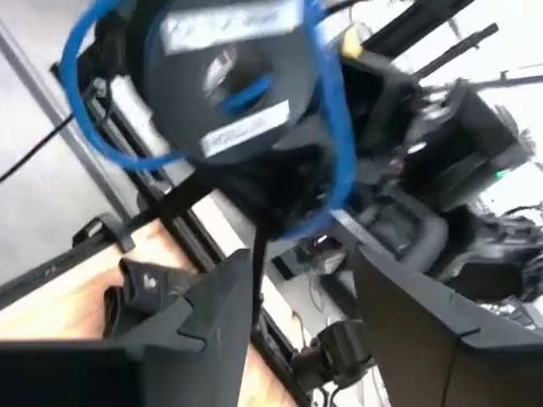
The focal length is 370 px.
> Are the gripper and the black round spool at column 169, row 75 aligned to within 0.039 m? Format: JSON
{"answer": false}
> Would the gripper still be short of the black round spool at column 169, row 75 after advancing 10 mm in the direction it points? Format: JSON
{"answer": true}
